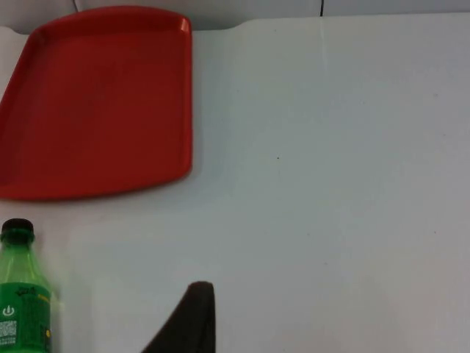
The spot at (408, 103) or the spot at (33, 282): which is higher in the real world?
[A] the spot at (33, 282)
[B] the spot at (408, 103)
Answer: A
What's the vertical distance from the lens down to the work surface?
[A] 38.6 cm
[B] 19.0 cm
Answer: A
